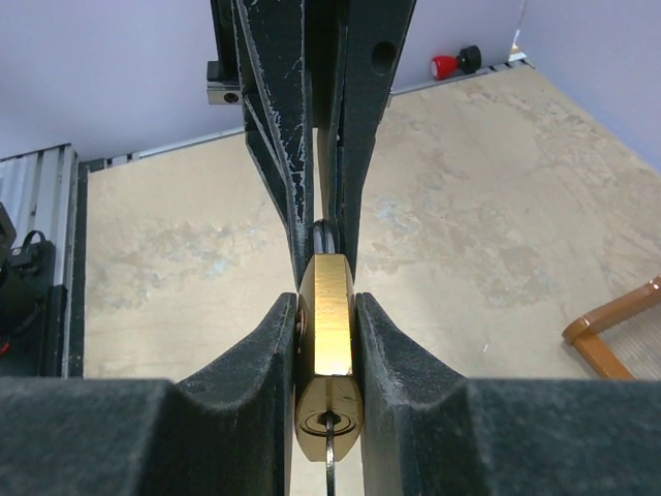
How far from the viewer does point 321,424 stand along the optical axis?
4.27 inches

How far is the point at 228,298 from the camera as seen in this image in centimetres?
48.1

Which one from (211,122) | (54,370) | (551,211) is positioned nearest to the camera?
(54,370)

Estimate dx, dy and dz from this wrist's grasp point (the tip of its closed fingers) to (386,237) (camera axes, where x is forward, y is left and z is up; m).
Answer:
(0.371, -0.066, 0.030)

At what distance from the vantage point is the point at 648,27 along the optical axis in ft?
1.74

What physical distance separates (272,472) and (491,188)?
0.55m

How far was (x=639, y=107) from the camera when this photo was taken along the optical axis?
1.867ft

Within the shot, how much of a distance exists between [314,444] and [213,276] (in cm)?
40.8

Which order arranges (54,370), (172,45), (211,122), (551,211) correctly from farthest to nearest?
(211,122) → (172,45) → (551,211) → (54,370)

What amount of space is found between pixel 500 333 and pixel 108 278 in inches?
16.83

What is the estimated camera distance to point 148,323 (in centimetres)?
46.8

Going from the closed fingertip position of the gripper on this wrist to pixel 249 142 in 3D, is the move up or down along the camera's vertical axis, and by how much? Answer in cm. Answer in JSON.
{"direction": "up", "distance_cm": 6.2}

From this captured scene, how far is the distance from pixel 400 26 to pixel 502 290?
0.38 meters

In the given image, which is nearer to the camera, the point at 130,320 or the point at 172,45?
the point at 130,320

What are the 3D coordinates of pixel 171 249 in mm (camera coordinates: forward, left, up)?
(530, 187, -2)

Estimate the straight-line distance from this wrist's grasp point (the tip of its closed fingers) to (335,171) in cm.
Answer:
4.3

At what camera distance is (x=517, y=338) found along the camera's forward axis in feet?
1.41

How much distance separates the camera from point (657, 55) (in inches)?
20.74

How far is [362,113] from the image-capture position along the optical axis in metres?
0.15

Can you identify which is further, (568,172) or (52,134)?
(52,134)

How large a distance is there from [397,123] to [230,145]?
0.794ft

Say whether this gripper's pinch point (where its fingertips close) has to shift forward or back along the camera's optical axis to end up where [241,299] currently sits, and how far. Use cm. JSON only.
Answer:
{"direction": "forward", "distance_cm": 33.0}

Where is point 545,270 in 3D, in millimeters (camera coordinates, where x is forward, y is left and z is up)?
(477, -230, -24)

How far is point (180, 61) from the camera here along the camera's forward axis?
2.049 feet

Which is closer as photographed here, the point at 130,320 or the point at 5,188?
the point at 130,320

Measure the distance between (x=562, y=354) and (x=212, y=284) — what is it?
0.36 metres

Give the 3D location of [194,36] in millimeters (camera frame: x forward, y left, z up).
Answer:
(606, 183, 285)
